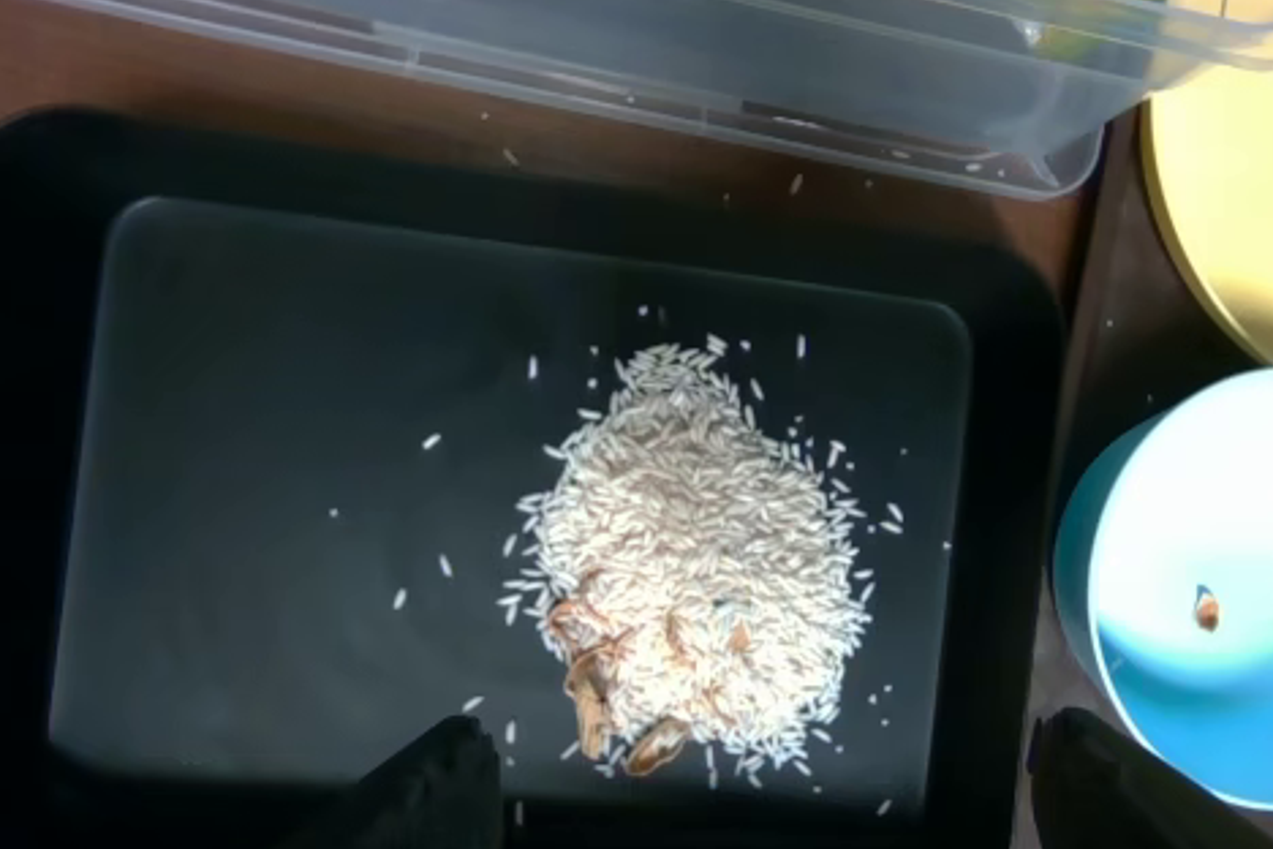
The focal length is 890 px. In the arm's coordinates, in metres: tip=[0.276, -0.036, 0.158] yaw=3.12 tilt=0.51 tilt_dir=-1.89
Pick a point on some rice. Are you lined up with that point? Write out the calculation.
Rice: at (692, 523)
Going straight down, the gripper lands at: (661, 580)
Gap right in the picture ≈ 0.008 m
Gap up in the picture ≈ 0.016 m
Picture right, in the arm's axes = (cos(yaw), sin(yaw)) = (cos(3.12), sin(3.12)) = (-1.000, 0.022)
Picture up, in the arm's axes = (-sin(yaw), cos(yaw)) = (-0.022, -1.000)
Move = gap right × picture right + gap up × picture up = 0.008 × (-1.000, 0.022) + 0.016 × (-0.022, -1.000) = (-0.008, -0.016) m
Target = tip + move = (0.276, -0.036) + (-0.008, -0.016) = (0.268, -0.052) m
Distance to move = √((-0.008)² + (-0.016)²) = 0.018 m
Lined up (within 0.02 m)? 0.018 < 0.02, so yes
